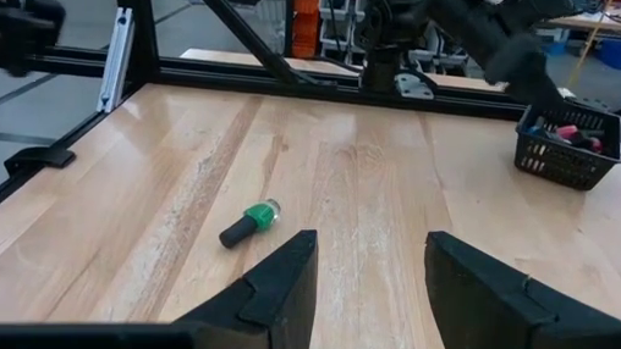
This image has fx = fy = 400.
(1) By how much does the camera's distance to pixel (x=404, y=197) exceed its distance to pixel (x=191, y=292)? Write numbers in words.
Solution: twelve centimetres
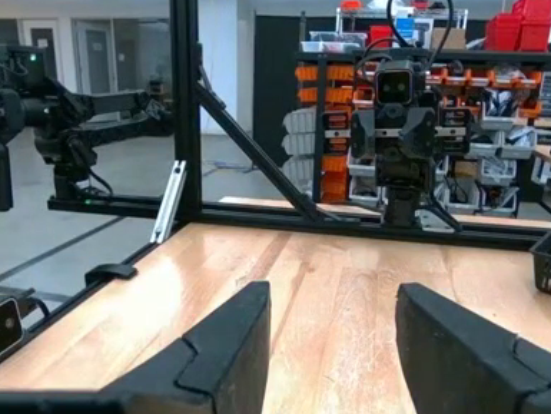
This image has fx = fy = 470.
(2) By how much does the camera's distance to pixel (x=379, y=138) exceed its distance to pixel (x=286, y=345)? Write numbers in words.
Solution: thirteen centimetres
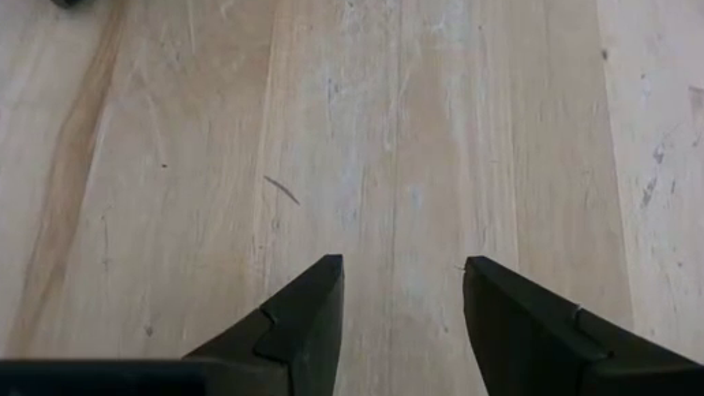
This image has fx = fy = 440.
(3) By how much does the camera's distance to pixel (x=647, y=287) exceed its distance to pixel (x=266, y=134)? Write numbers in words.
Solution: two centimetres
